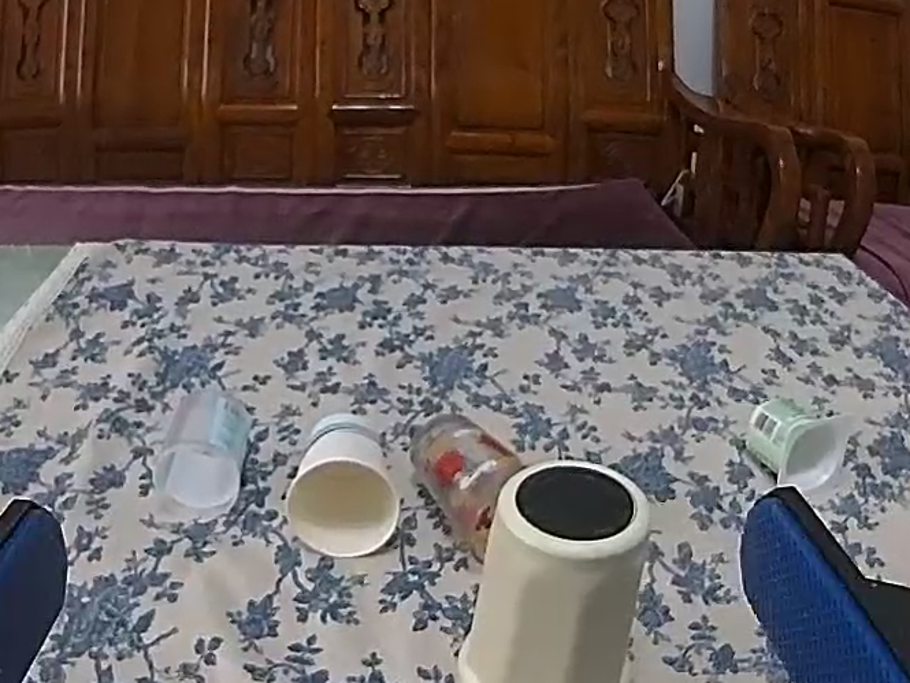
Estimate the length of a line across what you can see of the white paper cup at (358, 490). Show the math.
True span: about 6.7 cm
Opposite edges: (298, 466), (398, 507)
Apparent span = sqrt((398 - 298)^2 + (507 - 466)^2) = 108 px
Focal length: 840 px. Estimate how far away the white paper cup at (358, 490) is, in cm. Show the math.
Depth = focal length * true span / apparent span = 840 * 6.7 / 108 = 52.1 cm
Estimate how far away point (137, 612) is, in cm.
44.7
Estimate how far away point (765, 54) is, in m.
1.601
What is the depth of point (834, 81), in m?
1.597
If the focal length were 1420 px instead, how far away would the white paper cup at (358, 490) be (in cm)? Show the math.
Depth = focal length * true span / apparent span = 1420 * 6.7 / 108 = 88.1 cm
